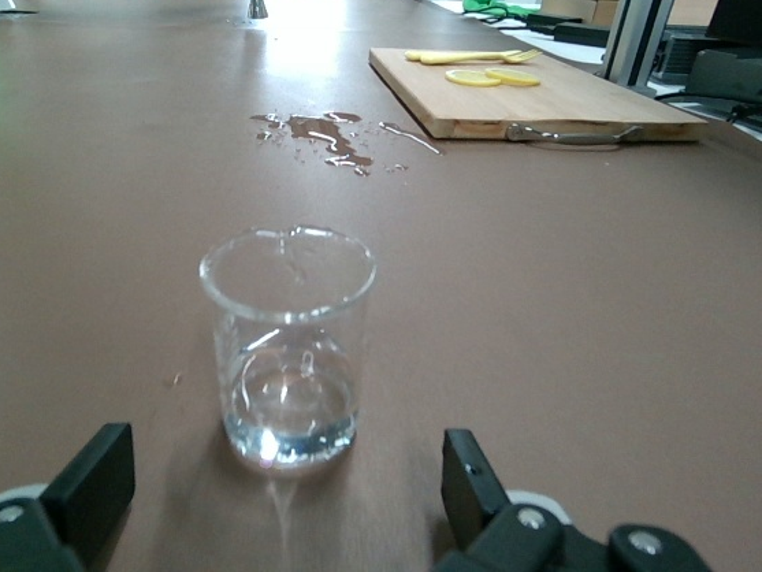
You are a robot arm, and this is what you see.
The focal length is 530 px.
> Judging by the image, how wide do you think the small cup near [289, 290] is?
~5.4 centimeters
